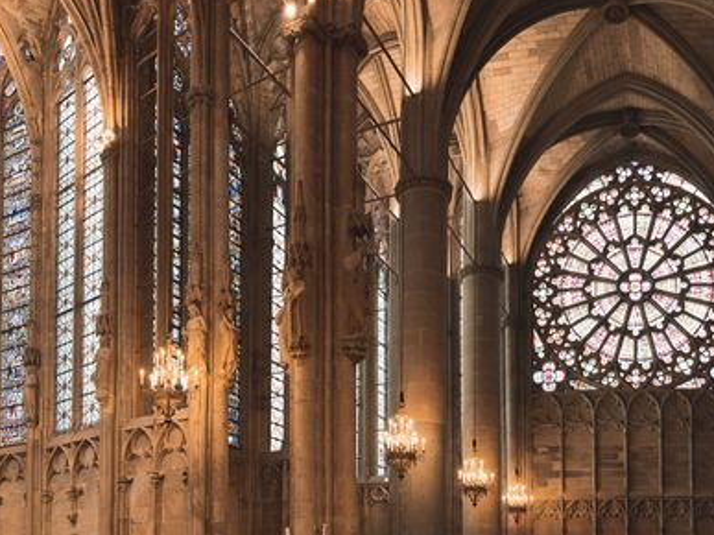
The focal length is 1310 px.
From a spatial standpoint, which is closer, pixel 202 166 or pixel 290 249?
pixel 290 249

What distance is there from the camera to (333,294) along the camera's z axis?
19057 mm

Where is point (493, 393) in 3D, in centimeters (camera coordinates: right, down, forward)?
(326, 303, 3166)

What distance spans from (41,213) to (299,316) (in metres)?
12.1

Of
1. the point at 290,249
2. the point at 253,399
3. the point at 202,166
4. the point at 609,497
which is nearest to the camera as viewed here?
the point at 290,249

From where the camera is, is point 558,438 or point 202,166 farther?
point 558,438

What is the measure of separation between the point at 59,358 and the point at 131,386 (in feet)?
13.2

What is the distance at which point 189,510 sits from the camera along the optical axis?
22.0 metres

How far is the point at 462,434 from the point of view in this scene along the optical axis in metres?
32.5

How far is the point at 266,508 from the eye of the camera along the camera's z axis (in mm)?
26743

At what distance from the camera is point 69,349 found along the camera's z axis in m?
27.5

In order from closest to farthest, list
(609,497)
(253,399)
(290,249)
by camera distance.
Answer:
(290,249), (253,399), (609,497)

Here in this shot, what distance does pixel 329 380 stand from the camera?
18.8 metres

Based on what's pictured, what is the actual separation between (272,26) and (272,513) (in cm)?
1107

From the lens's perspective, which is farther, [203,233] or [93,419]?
[93,419]

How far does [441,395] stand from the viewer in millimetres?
24339

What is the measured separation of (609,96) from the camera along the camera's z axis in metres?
34.5

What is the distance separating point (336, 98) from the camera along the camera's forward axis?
1987 cm

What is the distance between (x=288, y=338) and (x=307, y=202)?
2038 mm

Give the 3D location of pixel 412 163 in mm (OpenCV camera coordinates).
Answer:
(1072, -2029, 25767)

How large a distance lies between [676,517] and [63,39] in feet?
68.8

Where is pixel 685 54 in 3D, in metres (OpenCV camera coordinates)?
(7.84, -5.09, 32.13)

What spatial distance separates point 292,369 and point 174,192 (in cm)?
748
